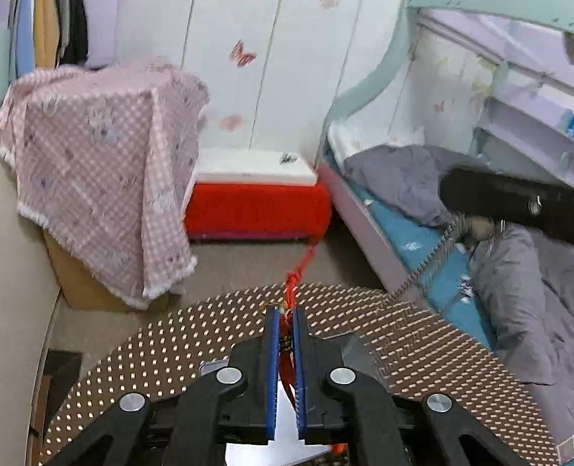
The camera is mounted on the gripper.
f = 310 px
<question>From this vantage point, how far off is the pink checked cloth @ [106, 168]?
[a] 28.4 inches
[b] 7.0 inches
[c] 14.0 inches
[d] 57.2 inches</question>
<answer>a</answer>
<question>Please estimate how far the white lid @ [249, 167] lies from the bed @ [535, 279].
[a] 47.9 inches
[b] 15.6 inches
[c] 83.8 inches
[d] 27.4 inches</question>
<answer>a</answer>
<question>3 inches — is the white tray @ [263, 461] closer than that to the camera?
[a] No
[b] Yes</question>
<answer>a</answer>
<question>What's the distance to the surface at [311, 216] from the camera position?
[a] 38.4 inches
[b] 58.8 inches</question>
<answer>b</answer>
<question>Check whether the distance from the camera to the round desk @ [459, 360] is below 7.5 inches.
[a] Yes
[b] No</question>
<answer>b</answer>
